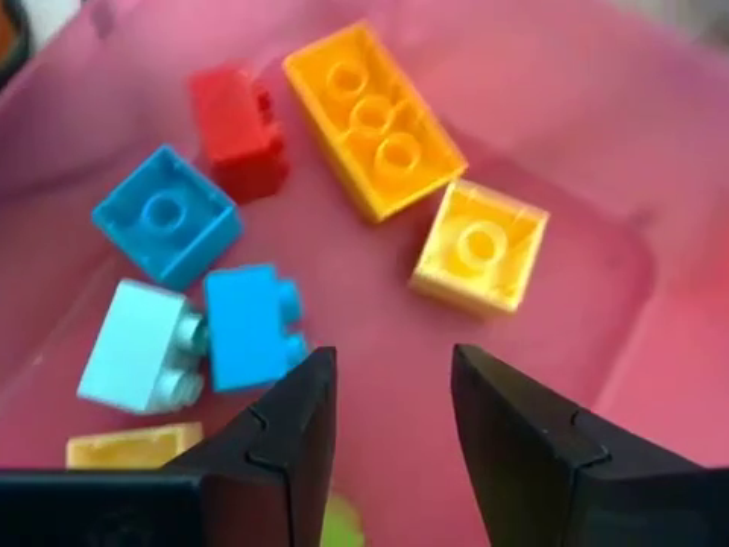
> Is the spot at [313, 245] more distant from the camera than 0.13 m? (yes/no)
yes
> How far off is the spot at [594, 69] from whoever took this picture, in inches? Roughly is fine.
approximately 8 in
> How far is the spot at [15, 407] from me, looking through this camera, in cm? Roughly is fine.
approximately 16 cm
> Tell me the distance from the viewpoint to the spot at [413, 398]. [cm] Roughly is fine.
approximately 16 cm
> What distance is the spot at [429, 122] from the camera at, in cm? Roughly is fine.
approximately 16 cm
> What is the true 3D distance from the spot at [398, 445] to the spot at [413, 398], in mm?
approximately 16 mm
